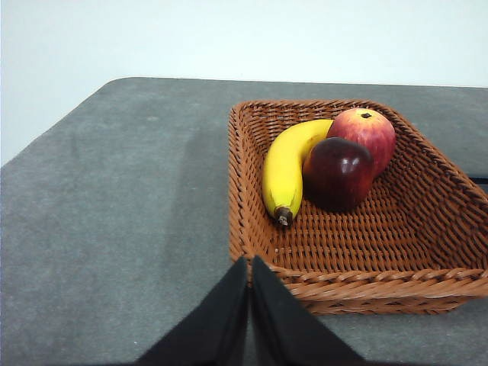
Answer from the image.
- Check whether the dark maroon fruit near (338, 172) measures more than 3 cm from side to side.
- yes
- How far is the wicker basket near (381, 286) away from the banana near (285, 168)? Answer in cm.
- Roughly 14.9 cm.
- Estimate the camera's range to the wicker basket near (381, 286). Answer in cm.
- Somewhere near 19.1 cm.
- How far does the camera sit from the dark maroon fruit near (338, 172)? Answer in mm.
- Close to 302 mm.
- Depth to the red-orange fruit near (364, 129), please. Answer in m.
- Close to 0.340 m.
